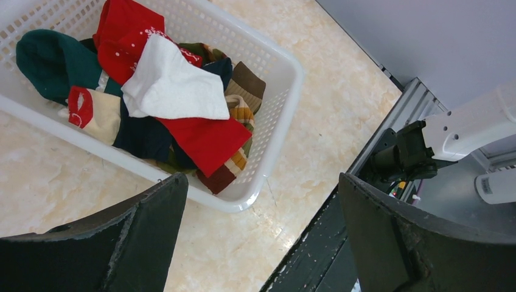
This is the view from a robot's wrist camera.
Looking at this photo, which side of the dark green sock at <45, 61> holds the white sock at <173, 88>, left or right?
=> right
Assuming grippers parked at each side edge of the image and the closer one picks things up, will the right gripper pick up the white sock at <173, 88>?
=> no
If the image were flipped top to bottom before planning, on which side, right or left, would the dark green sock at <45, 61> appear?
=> left
